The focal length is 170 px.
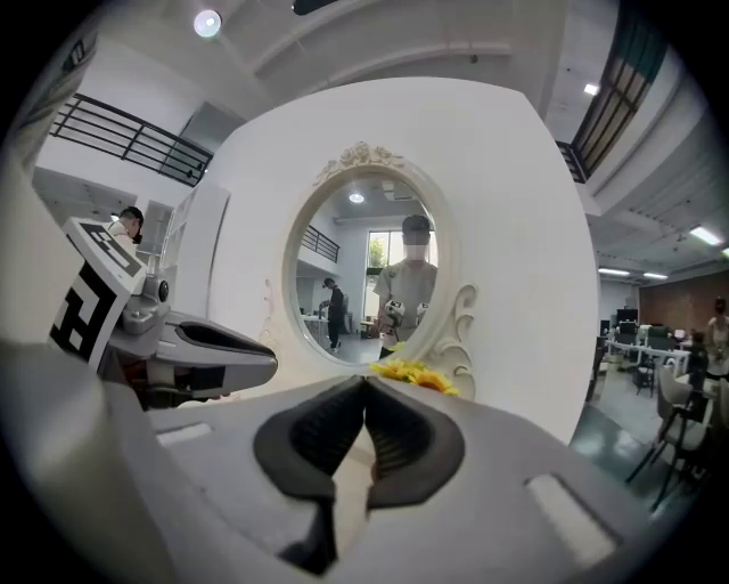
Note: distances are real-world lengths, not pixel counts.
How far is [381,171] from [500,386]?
631 mm

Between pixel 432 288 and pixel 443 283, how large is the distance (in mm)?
37

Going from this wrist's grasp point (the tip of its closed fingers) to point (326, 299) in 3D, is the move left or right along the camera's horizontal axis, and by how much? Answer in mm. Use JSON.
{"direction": "left", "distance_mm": 111}

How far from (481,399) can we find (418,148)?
671 mm

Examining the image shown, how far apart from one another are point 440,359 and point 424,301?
0.13 m

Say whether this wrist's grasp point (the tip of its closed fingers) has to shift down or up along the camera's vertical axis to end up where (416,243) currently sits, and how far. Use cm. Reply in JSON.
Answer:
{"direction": "up", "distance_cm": 17.7}

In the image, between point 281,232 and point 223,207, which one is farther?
point 223,207

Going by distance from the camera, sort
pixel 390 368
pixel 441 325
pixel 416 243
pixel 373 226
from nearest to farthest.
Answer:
pixel 390 368 < pixel 441 325 < pixel 416 243 < pixel 373 226

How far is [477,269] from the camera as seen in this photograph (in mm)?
336

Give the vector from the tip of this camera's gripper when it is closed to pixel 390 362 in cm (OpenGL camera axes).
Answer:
(5.7, -8.9, -23.0)

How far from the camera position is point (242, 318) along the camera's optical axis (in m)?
0.77

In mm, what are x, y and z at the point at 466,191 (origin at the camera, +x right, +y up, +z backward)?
(250, 253, -355)

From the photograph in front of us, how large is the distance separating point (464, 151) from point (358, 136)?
1.166 feet

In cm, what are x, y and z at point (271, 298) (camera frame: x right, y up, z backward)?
(-31.1, -1.7, -52.8)

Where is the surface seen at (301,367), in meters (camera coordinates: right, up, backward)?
(-0.193, -0.223, -0.473)

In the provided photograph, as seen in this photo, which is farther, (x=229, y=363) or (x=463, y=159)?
(x=463, y=159)

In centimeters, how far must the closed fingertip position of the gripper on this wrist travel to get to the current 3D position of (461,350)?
30.5

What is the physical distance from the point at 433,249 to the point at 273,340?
0.54m

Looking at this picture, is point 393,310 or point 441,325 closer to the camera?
point 441,325

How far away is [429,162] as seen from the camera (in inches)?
15.27

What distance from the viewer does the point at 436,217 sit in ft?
1.19

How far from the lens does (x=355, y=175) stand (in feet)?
1.57

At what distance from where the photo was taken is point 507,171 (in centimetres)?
32.4

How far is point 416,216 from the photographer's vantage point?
412 millimetres

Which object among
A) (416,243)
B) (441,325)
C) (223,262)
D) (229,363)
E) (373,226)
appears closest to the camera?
(229,363)

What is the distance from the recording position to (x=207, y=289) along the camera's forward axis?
3.279 feet

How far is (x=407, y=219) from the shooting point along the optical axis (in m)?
0.42
